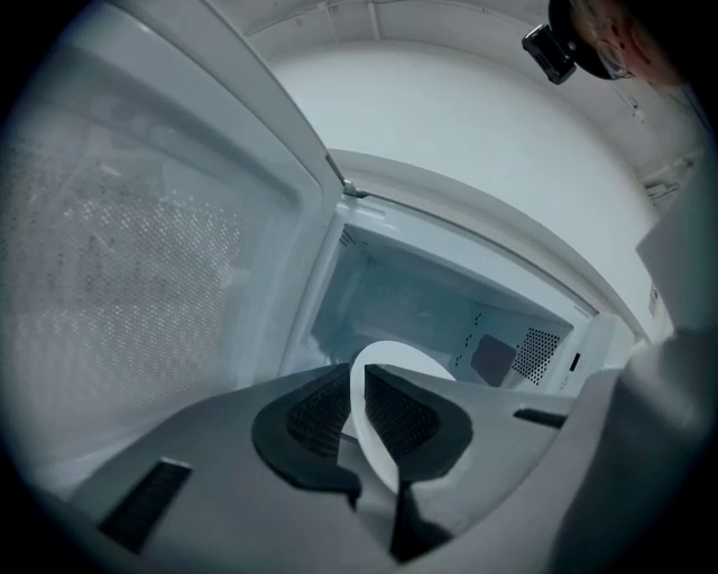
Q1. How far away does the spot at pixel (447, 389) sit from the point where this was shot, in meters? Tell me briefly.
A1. The camera is separated from the spot at pixel (447, 389) by 0.070m.

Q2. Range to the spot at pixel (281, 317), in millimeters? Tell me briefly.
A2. Relative to the camera, the spot at pixel (281, 317) sits at a depth of 127mm.

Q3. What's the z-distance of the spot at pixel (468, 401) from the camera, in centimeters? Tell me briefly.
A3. From the lens, the spot at pixel (468, 401) is about 5.8cm away.

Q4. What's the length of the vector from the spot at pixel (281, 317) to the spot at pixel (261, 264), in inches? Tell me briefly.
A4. The estimated distance from the spot at pixel (261, 264) to the spot at pixel (281, 317) is 2.0in.

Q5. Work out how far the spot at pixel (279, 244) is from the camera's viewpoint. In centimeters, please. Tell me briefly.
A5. From the viewpoint of this photo, the spot at pixel (279, 244) is 9.9cm away.

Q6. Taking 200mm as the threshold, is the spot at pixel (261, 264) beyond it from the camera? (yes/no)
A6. No.

